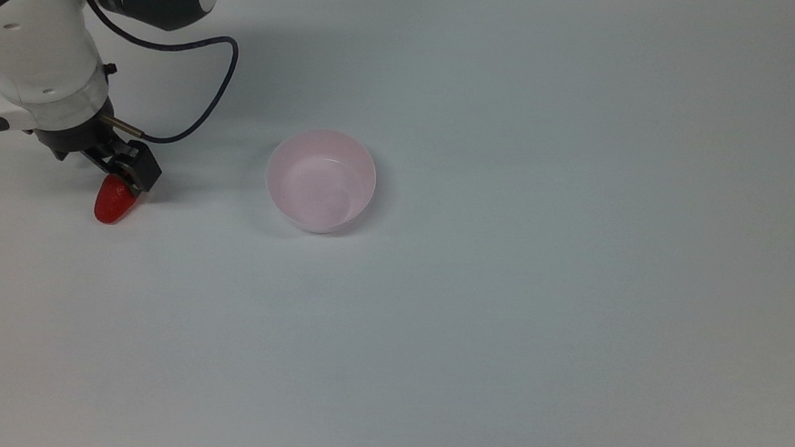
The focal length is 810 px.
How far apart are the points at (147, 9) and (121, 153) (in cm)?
18.5
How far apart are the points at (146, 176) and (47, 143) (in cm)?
10.5
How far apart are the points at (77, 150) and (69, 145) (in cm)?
1.3
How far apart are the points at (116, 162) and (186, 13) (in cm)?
22.3
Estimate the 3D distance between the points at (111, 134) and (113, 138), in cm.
0.7
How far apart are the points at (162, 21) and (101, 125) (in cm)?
14.5
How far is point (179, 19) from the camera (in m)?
0.666
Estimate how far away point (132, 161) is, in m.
0.781
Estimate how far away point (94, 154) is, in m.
0.797
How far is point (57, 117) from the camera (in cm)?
69.0
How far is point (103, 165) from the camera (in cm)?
80.5
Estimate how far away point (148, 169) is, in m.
0.811
